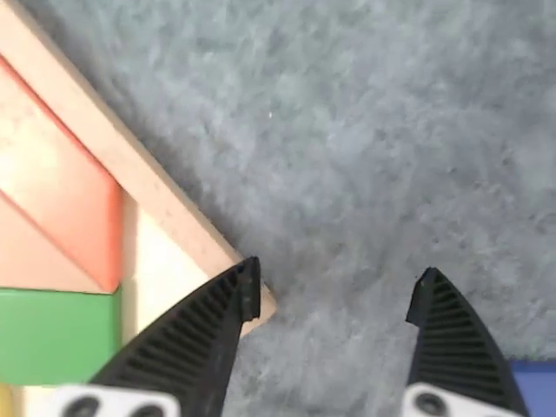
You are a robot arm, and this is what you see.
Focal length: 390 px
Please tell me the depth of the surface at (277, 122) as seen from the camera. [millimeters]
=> The camera is 117 millimeters from the surface at (277, 122).
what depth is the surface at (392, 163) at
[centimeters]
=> Estimated at 12.5 centimeters.
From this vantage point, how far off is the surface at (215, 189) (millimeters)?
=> Estimated at 121 millimeters.
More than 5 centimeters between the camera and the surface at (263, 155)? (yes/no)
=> yes
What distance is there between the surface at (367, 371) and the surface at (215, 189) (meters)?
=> Close to 0.091 meters.
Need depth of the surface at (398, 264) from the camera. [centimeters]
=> I'd estimate 13.7 centimeters.
